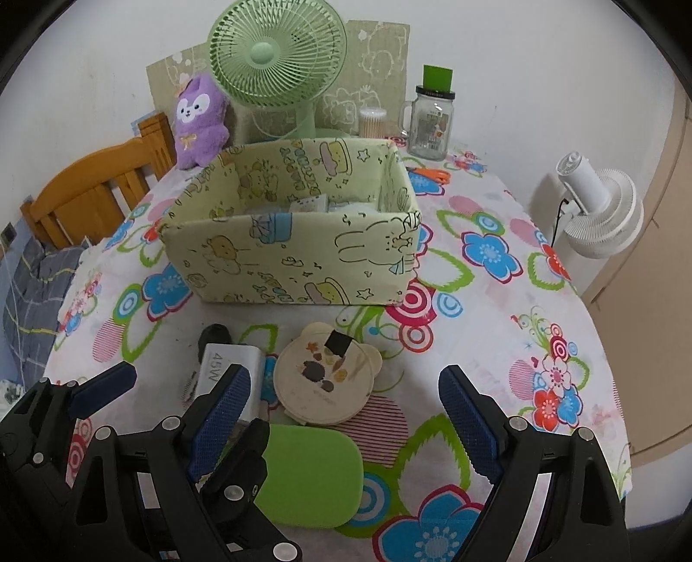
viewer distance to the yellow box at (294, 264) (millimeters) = 187
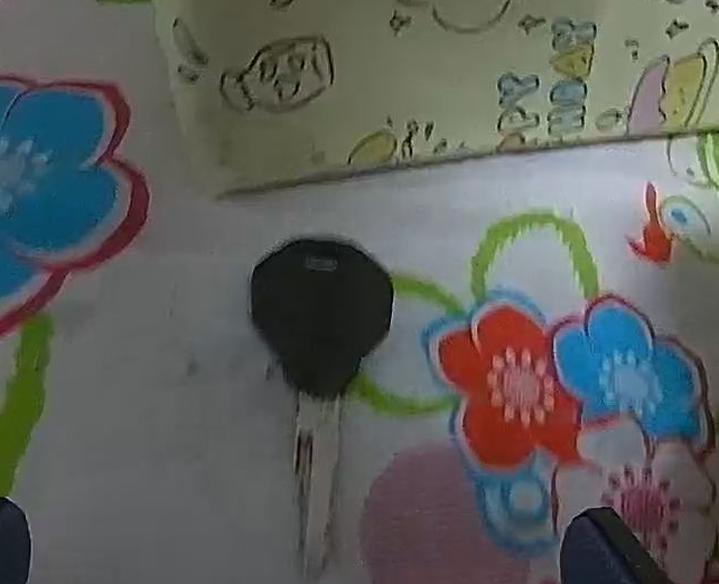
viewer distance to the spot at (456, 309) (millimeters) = 157
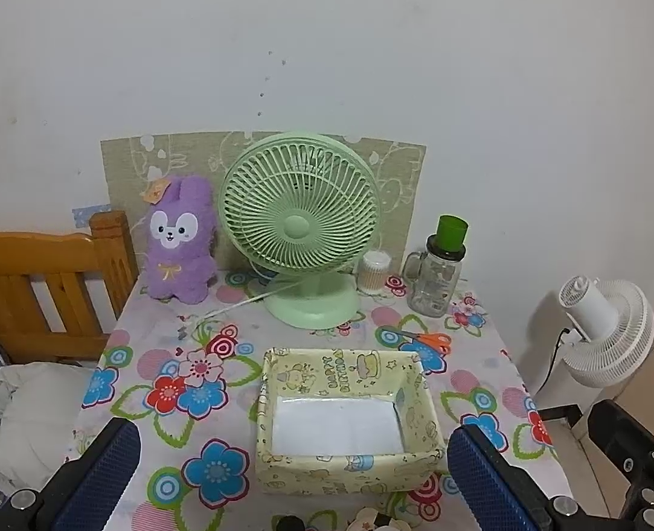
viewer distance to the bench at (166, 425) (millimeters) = 429
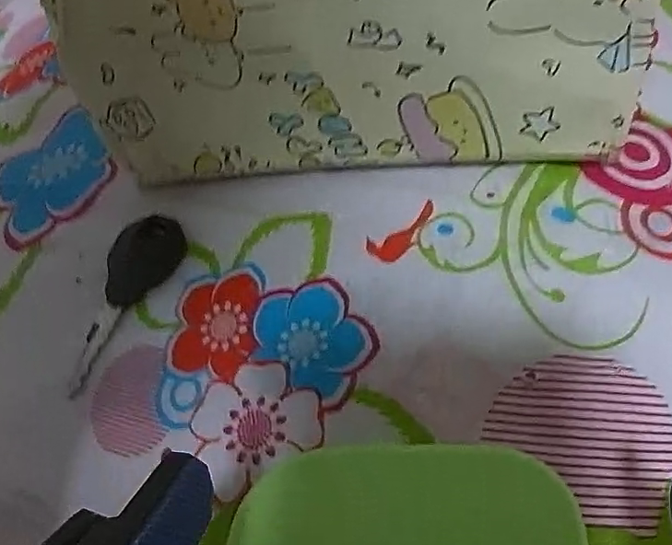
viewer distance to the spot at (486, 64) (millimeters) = 161
